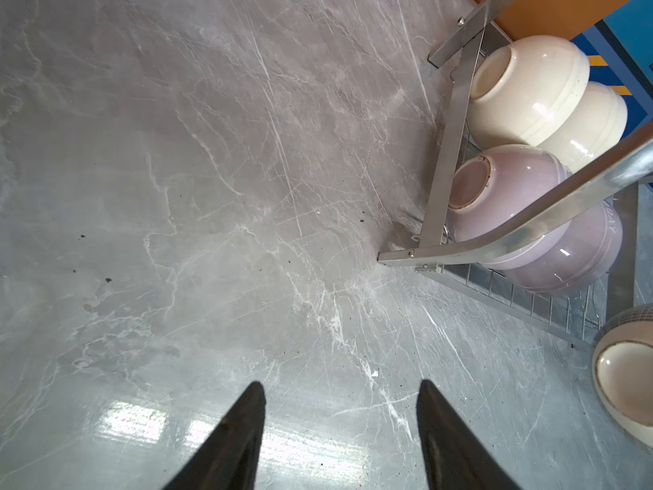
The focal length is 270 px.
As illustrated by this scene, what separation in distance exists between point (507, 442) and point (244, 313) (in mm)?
373

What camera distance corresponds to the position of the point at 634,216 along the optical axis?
0.385 meters

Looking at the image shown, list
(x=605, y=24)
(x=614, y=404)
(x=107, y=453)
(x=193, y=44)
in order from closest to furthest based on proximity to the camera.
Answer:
(x=614, y=404) < (x=107, y=453) < (x=193, y=44) < (x=605, y=24)

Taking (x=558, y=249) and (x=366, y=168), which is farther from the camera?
(x=366, y=168)

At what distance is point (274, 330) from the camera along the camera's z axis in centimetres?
25.6

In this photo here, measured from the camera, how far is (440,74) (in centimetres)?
35.5

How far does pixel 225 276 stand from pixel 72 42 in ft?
0.665

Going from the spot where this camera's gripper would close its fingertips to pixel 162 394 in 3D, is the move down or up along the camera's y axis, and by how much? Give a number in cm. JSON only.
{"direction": "down", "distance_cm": 5.9}

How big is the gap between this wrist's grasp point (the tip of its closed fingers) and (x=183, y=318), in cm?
18.2

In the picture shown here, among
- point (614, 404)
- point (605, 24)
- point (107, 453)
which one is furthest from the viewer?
point (605, 24)

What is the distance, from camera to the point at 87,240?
0.214 metres

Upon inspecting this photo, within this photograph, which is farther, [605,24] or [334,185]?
[605,24]

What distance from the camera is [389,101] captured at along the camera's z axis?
12.69 inches

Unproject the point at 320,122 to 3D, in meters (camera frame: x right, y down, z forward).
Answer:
(-0.005, -0.121, 0.288)

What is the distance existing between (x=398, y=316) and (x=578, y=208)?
19.5 centimetres

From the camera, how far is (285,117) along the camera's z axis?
27.5 cm

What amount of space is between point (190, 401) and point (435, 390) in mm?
216

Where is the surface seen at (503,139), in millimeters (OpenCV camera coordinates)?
(181, -102, 268)

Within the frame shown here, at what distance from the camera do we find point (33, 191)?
20.6 centimetres

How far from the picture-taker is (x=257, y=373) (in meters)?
0.248

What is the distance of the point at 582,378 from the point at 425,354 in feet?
1.058

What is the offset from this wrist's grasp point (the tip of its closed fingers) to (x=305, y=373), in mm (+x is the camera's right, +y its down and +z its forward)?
(-25, 64, 167)

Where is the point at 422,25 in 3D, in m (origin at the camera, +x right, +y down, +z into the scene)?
(0.128, -0.272, 0.351)

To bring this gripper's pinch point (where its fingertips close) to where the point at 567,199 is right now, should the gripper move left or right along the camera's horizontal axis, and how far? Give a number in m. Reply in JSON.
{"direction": "right", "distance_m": 0.123}

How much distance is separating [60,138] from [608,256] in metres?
0.454

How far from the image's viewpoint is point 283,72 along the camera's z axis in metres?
0.278
